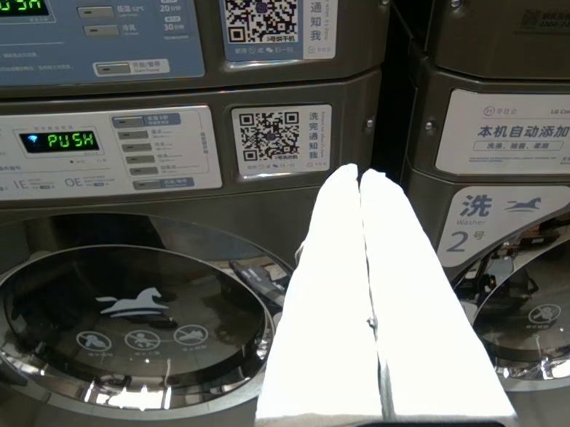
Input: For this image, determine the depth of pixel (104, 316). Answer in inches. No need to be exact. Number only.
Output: 29
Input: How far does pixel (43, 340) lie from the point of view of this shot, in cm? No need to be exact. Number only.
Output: 77
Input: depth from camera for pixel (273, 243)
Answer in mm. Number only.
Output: 620
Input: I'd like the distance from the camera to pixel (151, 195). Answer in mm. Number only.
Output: 537
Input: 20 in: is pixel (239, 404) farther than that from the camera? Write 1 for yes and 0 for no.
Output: 1
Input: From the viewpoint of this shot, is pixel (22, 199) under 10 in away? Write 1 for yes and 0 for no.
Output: 0
